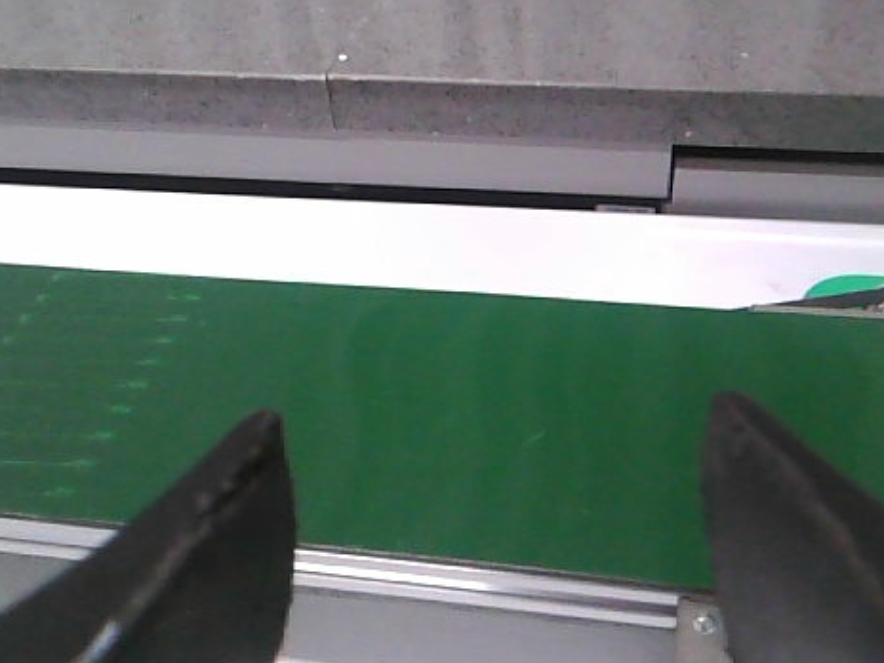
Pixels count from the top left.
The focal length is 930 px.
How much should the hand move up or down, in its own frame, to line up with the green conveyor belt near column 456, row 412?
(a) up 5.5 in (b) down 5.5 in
b
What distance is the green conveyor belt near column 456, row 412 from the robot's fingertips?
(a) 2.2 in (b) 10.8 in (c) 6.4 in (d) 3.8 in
b
